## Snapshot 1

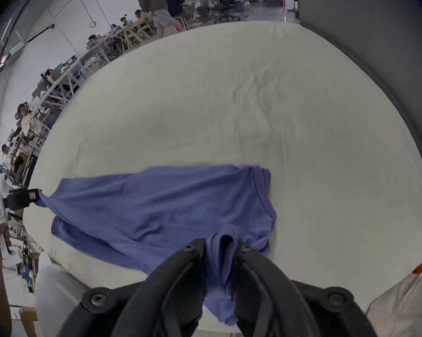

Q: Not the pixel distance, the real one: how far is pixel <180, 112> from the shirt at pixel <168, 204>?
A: about 21.7 centimetres
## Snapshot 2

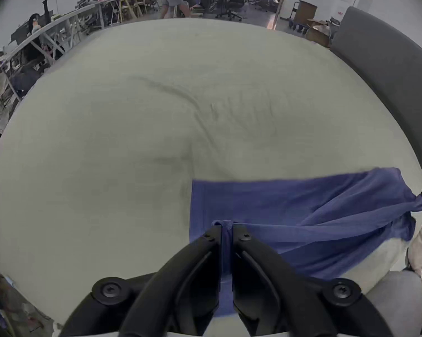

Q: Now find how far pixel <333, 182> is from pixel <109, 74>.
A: about 64.6 centimetres
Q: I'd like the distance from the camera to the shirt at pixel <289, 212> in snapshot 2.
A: about 17.5 centimetres
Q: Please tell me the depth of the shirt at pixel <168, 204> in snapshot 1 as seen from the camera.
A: about 22.6 centimetres
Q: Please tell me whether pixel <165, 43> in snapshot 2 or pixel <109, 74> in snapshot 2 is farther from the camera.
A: pixel <165, 43> in snapshot 2
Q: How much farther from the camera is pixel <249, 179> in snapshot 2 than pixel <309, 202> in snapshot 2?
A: about 6.5 centimetres
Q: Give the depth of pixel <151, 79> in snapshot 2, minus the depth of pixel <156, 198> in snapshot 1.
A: 11.3 centimetres
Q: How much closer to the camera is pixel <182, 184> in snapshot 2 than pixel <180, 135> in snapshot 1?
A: 6.5 centimetres
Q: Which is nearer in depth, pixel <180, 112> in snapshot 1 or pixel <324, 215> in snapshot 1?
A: pixel <324, 215> in snapshot 1
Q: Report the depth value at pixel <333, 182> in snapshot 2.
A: about 24.6 centimetres
